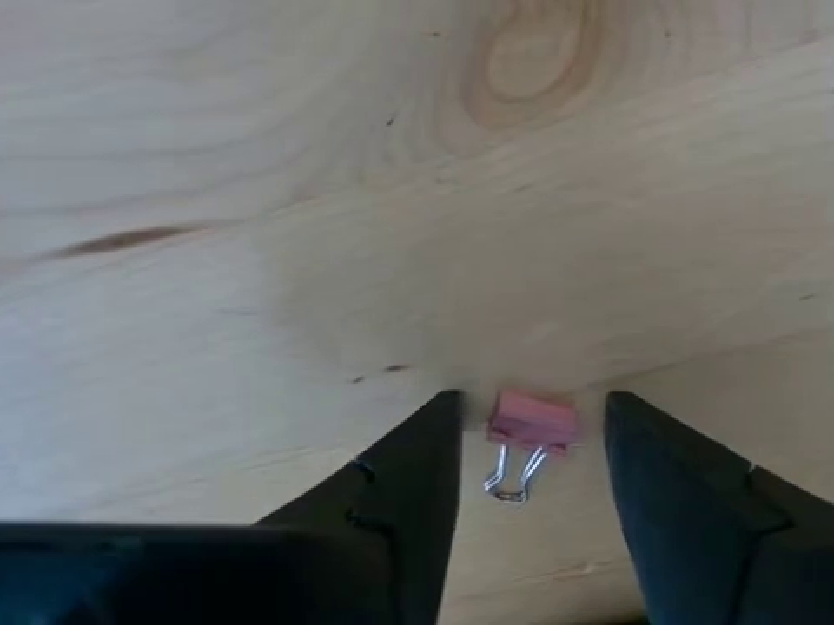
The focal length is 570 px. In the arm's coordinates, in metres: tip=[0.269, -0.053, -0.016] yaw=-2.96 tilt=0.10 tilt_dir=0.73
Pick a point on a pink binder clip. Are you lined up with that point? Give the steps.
Pink binder clip: at (532, 417)
Spot straight below the gripper: (536, 416)
Error right in the image ≈ -0.001 m
Error up in the image ≈ 0.004 m
Image right, in the arm's axes = (cos(yaw), sin(yaw)) = (cos(-2.96), sin(-2.96)) = (-0.984, -0.181)
Image up, in the arm's axes = (-sin(yaw), cos(yaw)) = (0.181, -0.984)
Move = error right × image right + error up × image up = -0.001 × (-0.984, -0.181) + 0.004 × (0.181, -0.984) = (0.002, -0.004) m
Goal = tip + move = (0.269, -0.053) + (0.002, -0.004) = (0.271, -0.057) m
Distance to move = √(0.002² + (-0.004)²) = 0.004 m
Lined up (within 0.02 m)? 0.004 < 0.02, so yes
